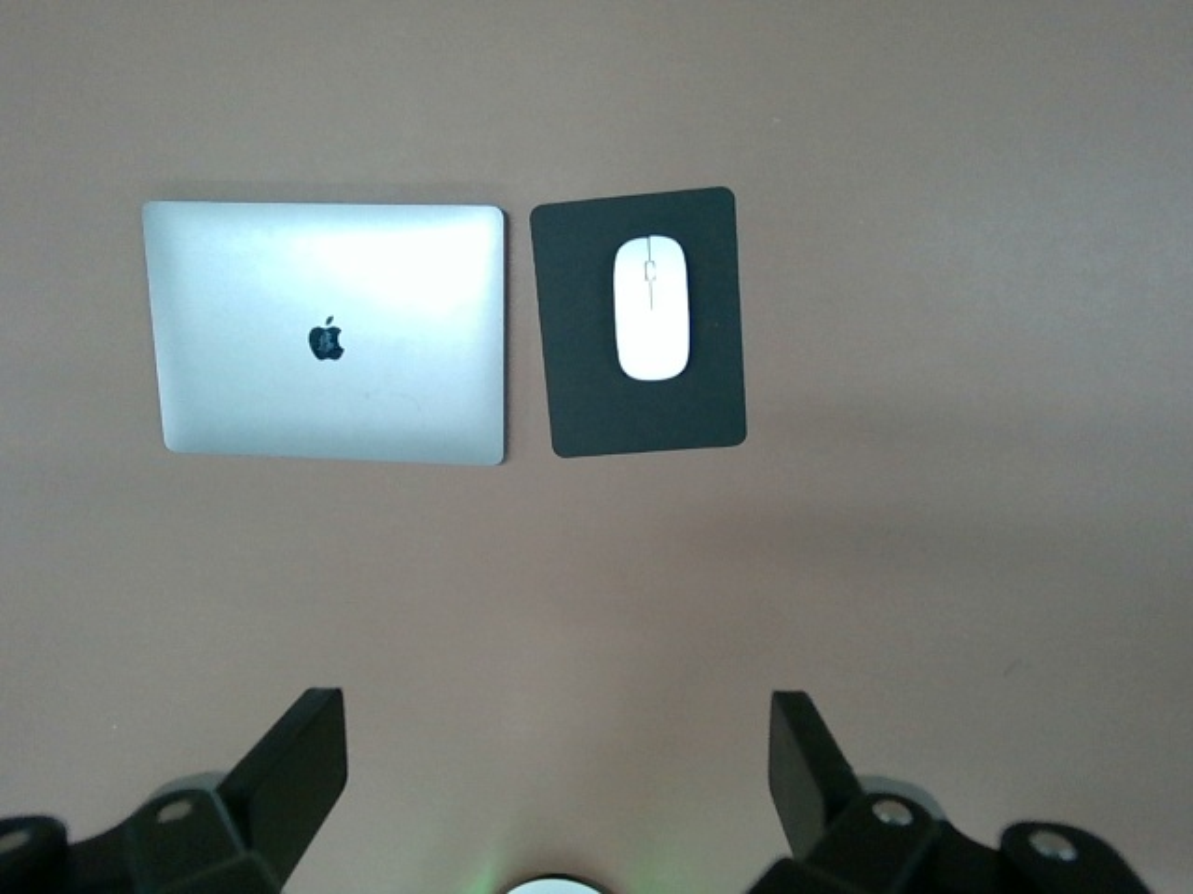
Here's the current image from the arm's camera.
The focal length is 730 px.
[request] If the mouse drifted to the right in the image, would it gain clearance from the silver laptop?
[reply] yes
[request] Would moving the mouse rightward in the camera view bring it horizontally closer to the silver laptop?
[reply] no
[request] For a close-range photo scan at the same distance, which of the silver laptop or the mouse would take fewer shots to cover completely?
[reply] the mouse
